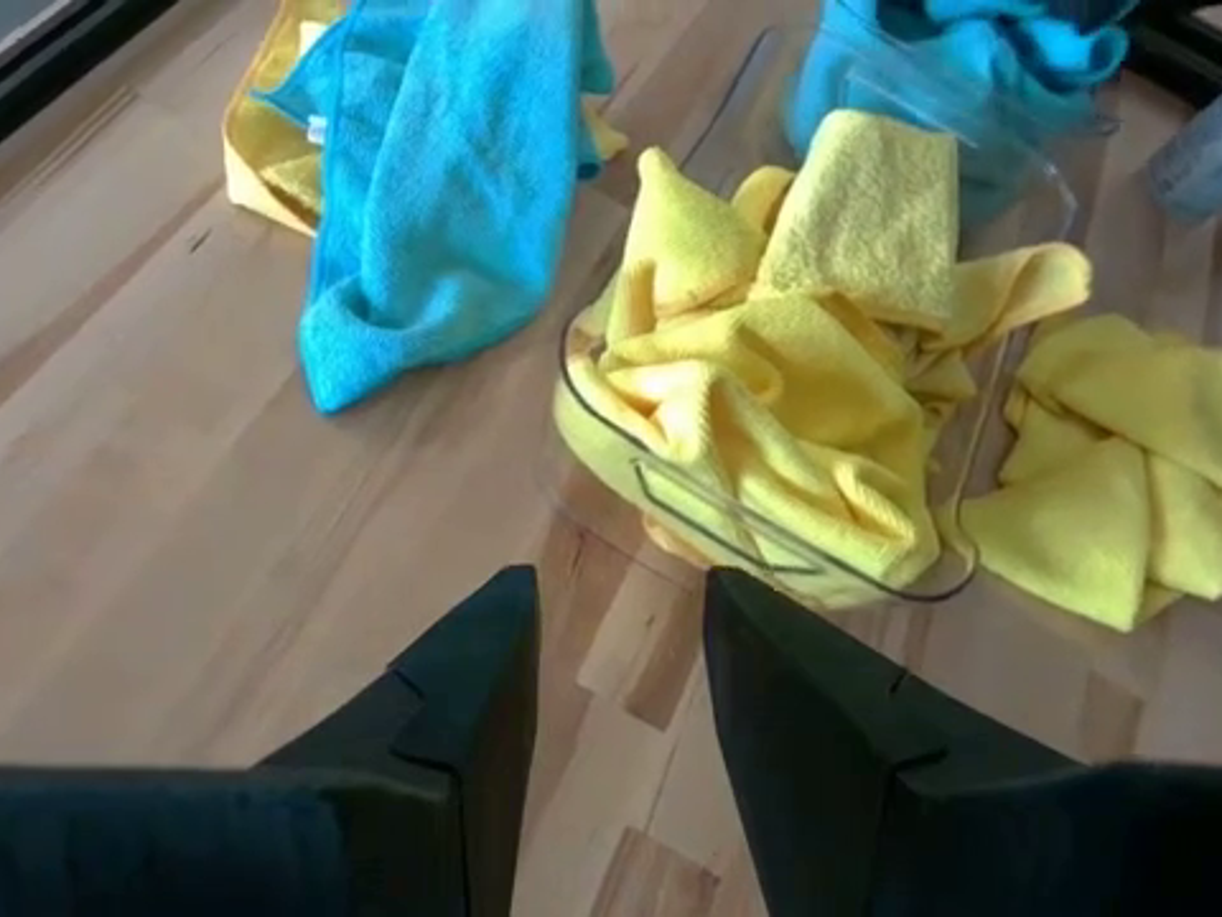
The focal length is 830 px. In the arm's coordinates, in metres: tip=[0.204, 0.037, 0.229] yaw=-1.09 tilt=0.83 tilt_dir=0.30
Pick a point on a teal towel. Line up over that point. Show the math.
Teal towel: pixel (439, 80)
Where the gripper would land: (467, 786)
Gap right in the picture ~ -0.034 m
Gap up in the picture ~ 0.321 m
Picture right, in the arm's axes = (cos(yaw), sin(yaw)) = (cos(-1.09), sin(-1.09)) = (0.462, -0.887)
Picture up, in the arm's axes = (-sin(yaw), cos(yaw)) = (0.887, 0.462)
Move = gap right * picture right + gap up * picture up = -0.034 * (0.462, -0.887) + 0.321 * (0.887, 0.462) = (0.269, 0.178) m
Target = tip + move = (0.204, 0.037) + (0.269, 0.178) = (0.473, 0.215) m
Length of the move = sqrt(0.269**2 + 0.178**2) = 0.323 m
Lined up to begin with (within 0.02 m)? 0.323 >= 0.02, so no
